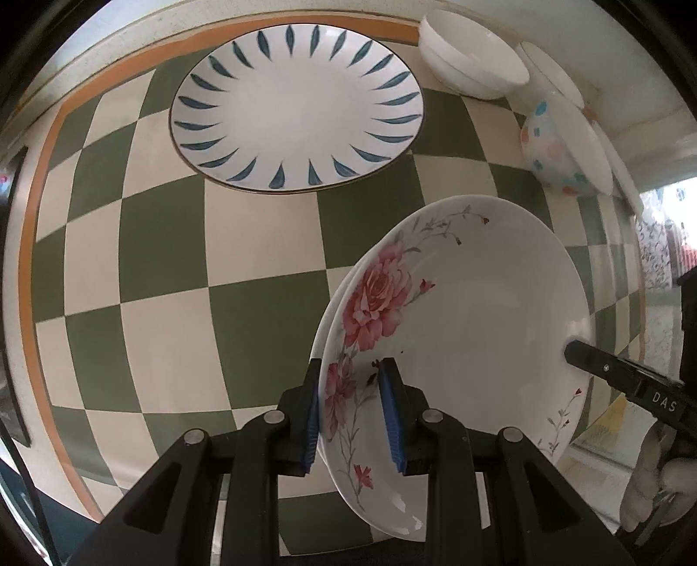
(1) Which is nearer to us in this shot, the surface at (473, 125) or the surface at (231, 359)?
1: the surface at (473, 125)
2: the surface at (231, 359)
Solution: 2
(2) How far is the surface at (150, 321) from where the picture was taken?
1: 7.2 cm
2: 15.1 cm
3: 10.5 cm
Solution: 2
(3) Give me the depth of the surface at (344, 469).
1: 9.5 cm
2: 43.6 cm
3: 20.3 cm
Solution: 1
(4) I'd like to know the distance between the surface at (150, 321) and the surface at (231, 359).
1: 13.2 cm
2: 7.0 cm
Solution: 2
(5) At what distance from the camera does the surface at (489, 413) appear?
1: 34.0 cm
2: 16.0 cm
Solution: 2
(6) Does the surface at (275, 331) lie beyond 30 cm of the camera?
1: Yes
2: No
Solution: 2
(7) What's the camera's distance to the surface at (282, 154)?
1: 9.4 cm
2: 5.4 cm
3: 16.6 cm
4: 29.1 cm
Solution: 3
(8) Report the point-to-point distance between the surface at (282, 154) and the surface at (489, 413).
1: 11.0 cm
2: 23.7 cm
Solution: 2
